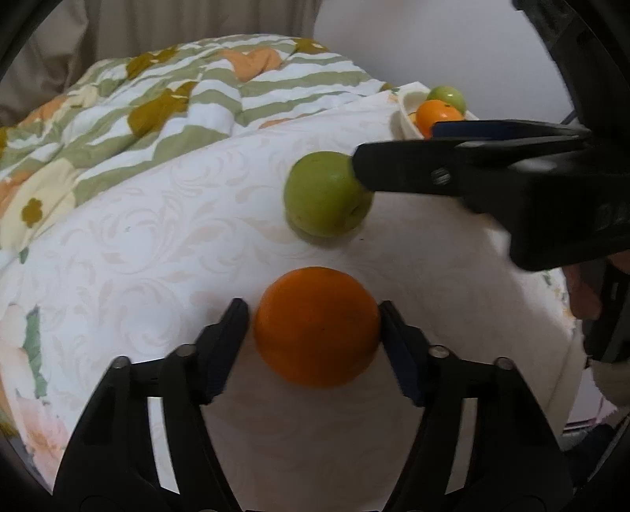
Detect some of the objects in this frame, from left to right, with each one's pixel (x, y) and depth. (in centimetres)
- green apple: [323, 197], 12.0 cm
- white bowl: [410, 96], 23.6 cm
- green apple: [449, 95], 21.8 cm

